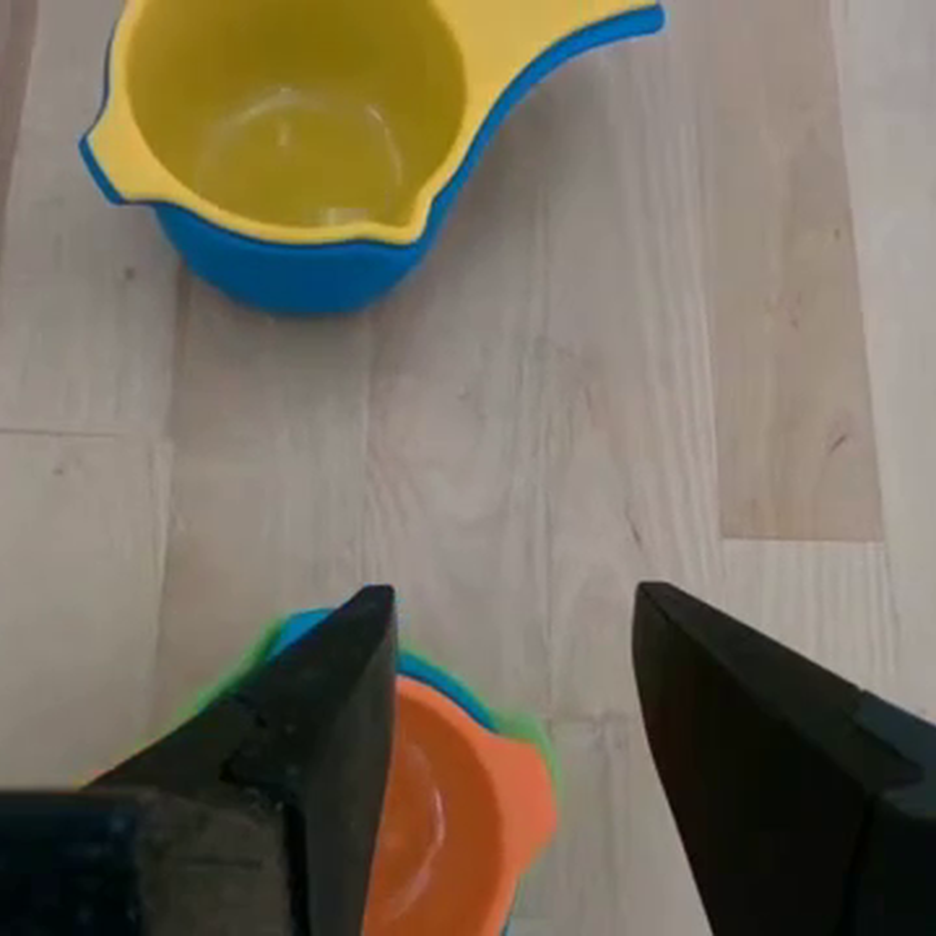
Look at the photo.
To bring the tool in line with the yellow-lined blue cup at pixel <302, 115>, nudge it left.
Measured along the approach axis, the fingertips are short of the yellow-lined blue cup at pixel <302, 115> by 14.0 centimetres.
